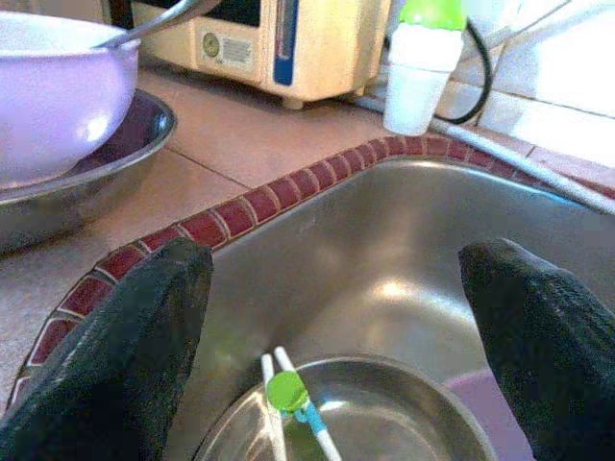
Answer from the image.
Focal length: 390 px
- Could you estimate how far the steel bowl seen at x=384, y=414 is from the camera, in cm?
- about 24.9 cm
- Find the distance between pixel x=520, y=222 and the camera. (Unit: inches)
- about 11.6 in
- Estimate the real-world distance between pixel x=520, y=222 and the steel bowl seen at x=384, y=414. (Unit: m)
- about 0.175 m
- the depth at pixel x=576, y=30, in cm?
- about 31.4 cm
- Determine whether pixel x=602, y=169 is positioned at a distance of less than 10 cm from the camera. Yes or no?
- no
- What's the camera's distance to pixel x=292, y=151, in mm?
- about 268 mm
